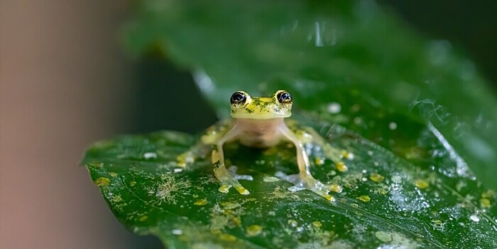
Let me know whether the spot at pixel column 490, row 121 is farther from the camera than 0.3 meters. No
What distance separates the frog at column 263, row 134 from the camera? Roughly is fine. 10 centimeters
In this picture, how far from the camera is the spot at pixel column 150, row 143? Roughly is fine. 10 centimeters
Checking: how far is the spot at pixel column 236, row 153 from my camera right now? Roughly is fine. 10 centimeters
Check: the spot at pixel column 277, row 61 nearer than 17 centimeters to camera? Yes
